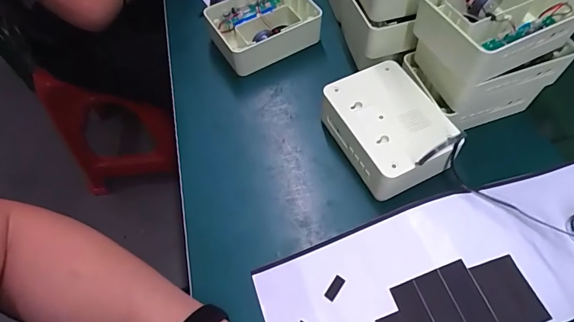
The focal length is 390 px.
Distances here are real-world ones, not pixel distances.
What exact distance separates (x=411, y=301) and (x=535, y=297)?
0.108 meters

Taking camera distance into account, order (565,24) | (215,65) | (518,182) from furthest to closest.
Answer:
(215,65), (518,182), (565,24)

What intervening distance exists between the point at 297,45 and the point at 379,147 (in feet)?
0.717

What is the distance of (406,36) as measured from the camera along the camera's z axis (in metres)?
0.461

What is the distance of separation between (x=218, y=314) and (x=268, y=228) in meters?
0.112

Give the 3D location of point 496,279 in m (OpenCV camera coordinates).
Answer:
(0.192, 0.108, 0.361)

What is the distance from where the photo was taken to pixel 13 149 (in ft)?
5.235

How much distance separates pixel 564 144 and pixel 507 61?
168 mm

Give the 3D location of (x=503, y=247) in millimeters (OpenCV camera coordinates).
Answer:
(206, 82, 374)

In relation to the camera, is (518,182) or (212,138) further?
(212,138)

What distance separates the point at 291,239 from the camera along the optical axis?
0.422 metres

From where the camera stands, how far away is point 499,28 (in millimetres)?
393

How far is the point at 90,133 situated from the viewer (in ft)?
3.834

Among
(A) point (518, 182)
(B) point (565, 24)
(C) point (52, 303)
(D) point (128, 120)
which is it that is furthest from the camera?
(D) point (128, 120)

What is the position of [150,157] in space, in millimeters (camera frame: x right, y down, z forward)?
(-404, -12, 1154)

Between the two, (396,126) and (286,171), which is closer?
(396,126)

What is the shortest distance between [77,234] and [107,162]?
0.862 metres

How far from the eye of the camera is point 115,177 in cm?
117.5

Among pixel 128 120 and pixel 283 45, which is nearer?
pixel 283 45

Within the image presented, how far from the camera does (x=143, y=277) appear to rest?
350mm

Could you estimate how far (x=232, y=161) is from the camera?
1.568ft

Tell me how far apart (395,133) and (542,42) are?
0.170 m

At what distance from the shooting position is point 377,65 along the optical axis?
46.8cm
